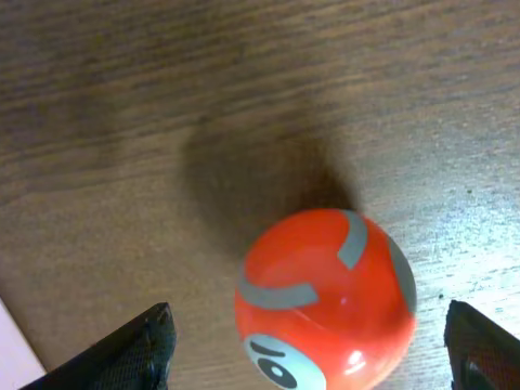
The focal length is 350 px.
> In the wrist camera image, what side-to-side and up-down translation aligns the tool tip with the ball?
right 0.6 cm, up 0.8 cm
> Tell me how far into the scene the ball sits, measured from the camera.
roughly 9.3 cm
